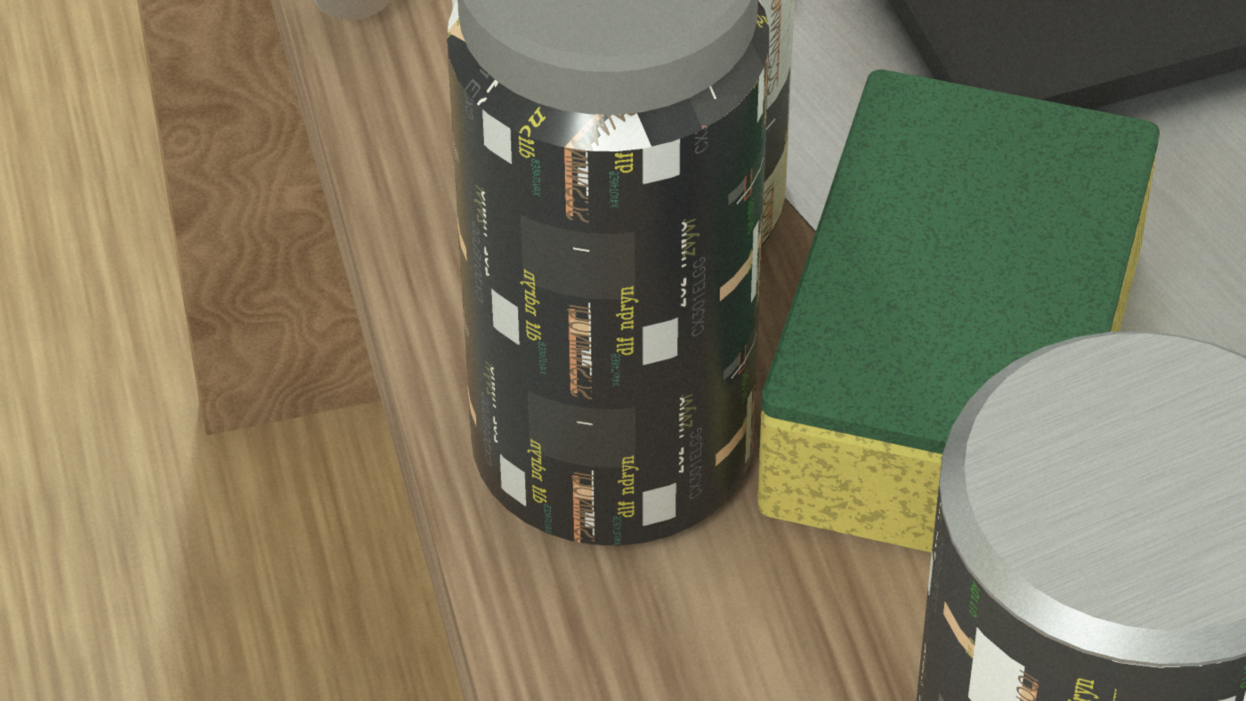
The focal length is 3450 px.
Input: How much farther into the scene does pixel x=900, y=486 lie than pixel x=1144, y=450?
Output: 10.7 cm
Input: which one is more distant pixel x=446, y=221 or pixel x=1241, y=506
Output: pixel x=446, y=221
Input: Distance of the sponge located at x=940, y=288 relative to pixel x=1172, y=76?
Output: 12.0 cm
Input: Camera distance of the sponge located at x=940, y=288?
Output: 72.2 cm
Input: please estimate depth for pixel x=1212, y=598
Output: 58.4 cm
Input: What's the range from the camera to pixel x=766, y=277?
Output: 77.9 cm
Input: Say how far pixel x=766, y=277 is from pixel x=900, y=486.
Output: 8.5 cm
